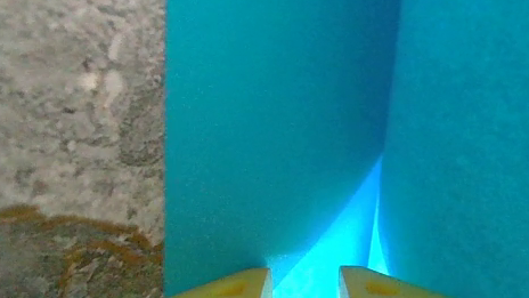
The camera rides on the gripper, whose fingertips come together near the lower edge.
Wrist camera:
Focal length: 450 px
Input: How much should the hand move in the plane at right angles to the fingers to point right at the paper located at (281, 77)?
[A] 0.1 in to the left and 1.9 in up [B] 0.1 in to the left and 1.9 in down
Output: [A]
